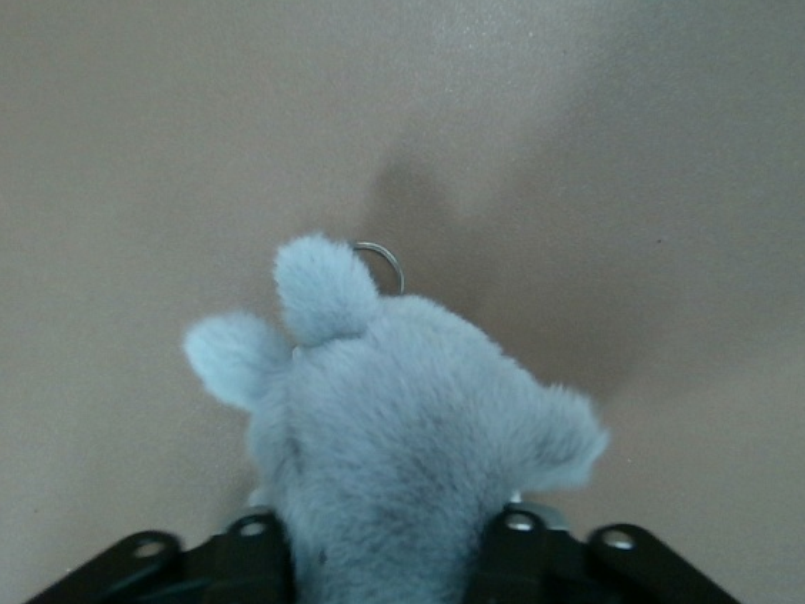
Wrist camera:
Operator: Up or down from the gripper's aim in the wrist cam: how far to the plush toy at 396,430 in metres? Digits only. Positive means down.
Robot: -0.032
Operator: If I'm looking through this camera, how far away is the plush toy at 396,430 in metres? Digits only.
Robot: 0.117
